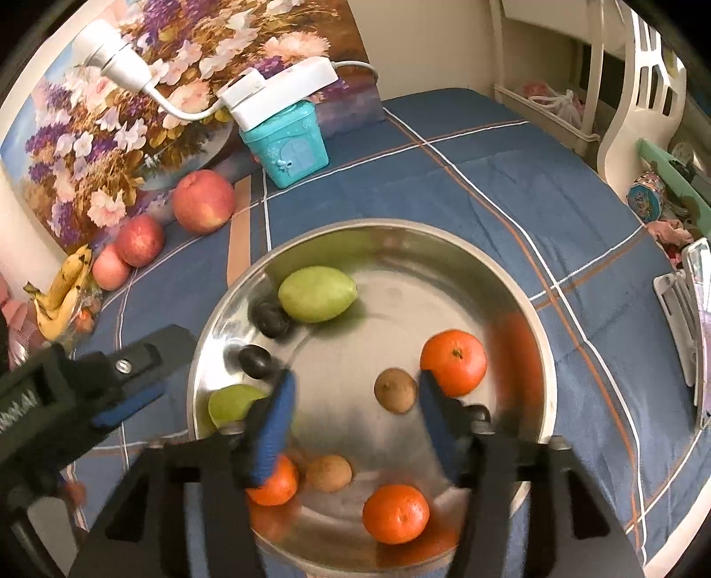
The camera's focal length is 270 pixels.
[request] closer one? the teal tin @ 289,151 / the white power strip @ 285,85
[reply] The white power strip.
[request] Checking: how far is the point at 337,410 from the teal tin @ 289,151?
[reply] 0.253 metres.
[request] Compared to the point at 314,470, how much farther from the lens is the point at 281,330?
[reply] 0.060 metres.
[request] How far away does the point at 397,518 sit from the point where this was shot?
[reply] 0.104 metres.
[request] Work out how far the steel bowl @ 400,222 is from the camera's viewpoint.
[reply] 0.181 metres.
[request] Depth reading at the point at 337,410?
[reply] 0.166 metres.
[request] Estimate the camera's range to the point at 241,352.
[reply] 0.179 metres.
